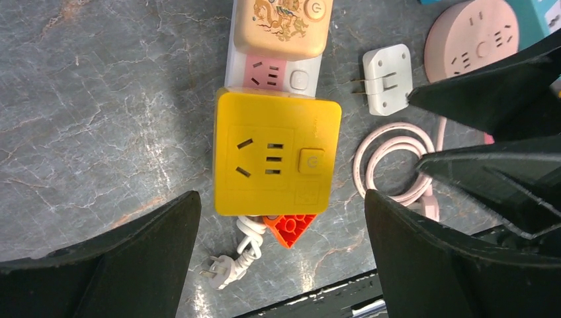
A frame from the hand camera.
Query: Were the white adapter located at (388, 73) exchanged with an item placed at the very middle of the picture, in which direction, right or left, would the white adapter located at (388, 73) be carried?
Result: left
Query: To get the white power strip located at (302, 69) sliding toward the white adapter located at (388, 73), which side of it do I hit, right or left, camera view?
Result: left
